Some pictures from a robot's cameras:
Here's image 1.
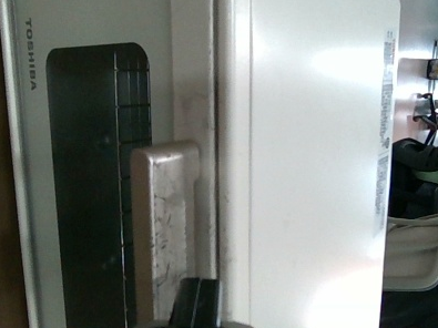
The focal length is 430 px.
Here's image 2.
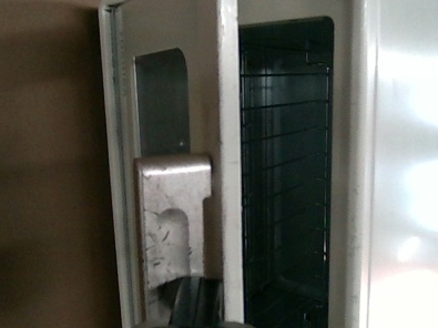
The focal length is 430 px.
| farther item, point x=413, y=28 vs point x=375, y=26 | point x=413, y=28 |
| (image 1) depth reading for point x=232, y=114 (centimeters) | 16.3 |
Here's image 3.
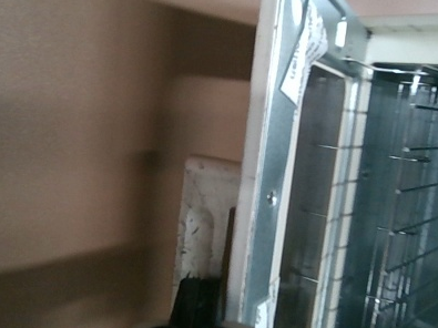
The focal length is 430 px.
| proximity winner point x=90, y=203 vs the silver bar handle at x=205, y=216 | silver bar handle at x=205, y=216 |
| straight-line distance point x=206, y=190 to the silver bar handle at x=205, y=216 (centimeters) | 1.0 |
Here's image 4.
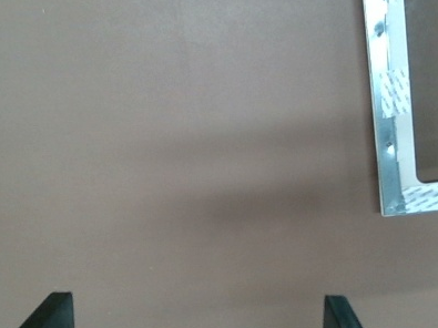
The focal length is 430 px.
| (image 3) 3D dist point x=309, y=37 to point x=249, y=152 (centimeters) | 5.0 |
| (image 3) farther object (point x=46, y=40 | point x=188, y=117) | point x=188, y=117 |
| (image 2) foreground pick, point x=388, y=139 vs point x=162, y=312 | point x=162, y=312 |
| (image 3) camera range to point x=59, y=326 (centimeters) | 20.0 |
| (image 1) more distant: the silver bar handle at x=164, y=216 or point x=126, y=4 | point x=126, y=4 |
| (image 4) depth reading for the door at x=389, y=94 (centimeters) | 44.9 |
